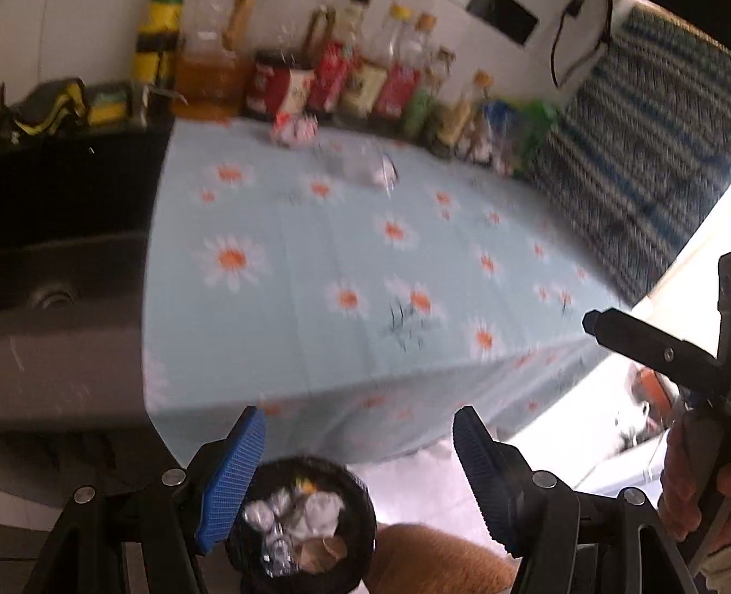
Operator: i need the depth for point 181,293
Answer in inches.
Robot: 8.8 inches.
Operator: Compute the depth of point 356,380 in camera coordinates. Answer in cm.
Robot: 23.6 centimetres.
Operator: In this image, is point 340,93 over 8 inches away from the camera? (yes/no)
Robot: yes
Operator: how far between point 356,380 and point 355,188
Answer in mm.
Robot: The distance is about 260 millimetres.
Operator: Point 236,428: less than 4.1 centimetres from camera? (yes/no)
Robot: no
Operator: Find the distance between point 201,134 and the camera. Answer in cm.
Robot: Close to 37.4 centimetres.
